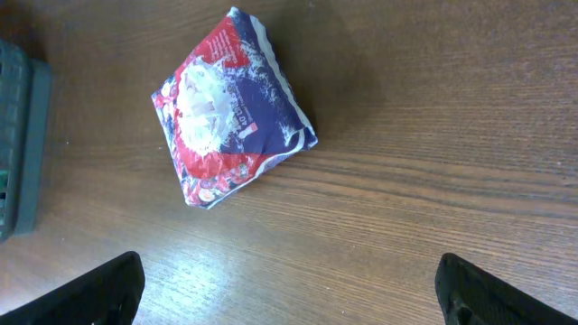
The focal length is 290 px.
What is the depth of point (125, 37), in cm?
42.6
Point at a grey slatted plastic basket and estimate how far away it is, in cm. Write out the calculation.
Location: (24, 73)
Edge pixels: (25, 54), (25, 232)
Size in the image = 232 - 54 = 178 px
Actual size ≈ 31.4 cm
Distance = focal length * actual size / size in the image = 290 * 31.4 / 178 = 51.2 cm
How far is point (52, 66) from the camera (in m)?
0.547
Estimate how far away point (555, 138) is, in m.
0.175
